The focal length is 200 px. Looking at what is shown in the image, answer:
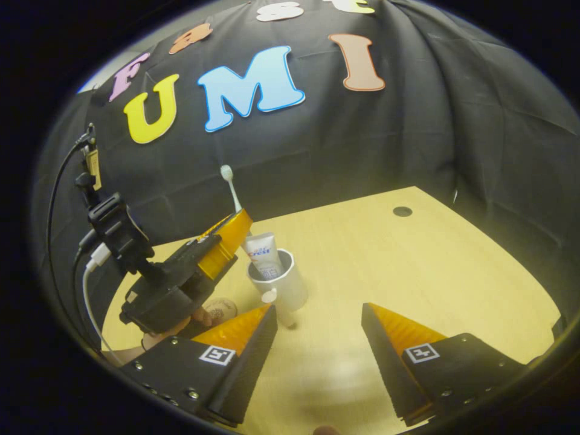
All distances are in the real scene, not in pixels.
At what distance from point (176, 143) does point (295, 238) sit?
1.897ft

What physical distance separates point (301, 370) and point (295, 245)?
1.042ft

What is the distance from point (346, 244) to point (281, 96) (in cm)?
52.8

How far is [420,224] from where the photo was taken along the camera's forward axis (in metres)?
0.394

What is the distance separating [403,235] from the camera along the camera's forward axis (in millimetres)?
377

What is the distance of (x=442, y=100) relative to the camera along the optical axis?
0.410 meters

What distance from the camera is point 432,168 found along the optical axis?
0.564 metres

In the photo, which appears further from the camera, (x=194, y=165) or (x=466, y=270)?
(x=194, y=165)

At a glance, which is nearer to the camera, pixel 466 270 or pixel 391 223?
pixel 466 270

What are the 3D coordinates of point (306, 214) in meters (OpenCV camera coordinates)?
(0.051, -0.009, 0.597)

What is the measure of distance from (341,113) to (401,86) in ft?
0.855

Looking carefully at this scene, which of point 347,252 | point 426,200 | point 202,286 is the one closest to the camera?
point 202,286

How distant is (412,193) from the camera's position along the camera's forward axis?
21.65 inches

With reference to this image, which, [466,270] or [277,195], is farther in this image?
[277,195]

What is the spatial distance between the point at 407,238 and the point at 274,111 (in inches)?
21.76

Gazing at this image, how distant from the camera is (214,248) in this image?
19.4 centimetres

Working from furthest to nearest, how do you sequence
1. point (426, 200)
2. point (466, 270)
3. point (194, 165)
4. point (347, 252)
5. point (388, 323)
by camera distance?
point (194, 165) → point (426, 200) → point (347, 252) → point (466, 270) → point (388, 323)

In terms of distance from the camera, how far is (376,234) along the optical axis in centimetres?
41.1

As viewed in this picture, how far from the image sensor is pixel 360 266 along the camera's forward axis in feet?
1.111

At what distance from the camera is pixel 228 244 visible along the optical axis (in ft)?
0.695

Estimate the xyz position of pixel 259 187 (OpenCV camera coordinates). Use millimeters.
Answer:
(-104, -113, 644)

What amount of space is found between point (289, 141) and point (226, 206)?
0.336 m

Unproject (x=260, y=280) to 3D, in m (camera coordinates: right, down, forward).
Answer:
(-0.049, 0.109, 0.288)
